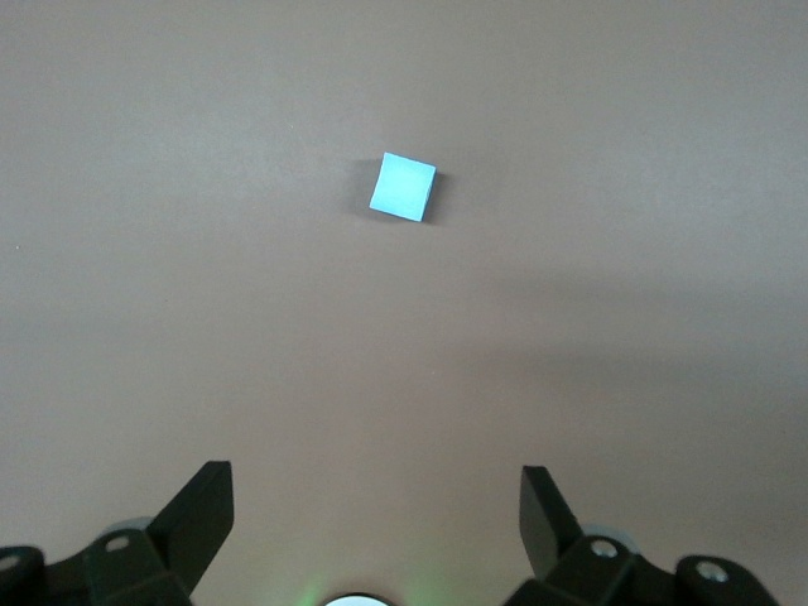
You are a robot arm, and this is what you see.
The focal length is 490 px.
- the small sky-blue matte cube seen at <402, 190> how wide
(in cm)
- Around 5.7 centimeters across.
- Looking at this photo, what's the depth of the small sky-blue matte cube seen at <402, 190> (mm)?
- 526 millimeters.
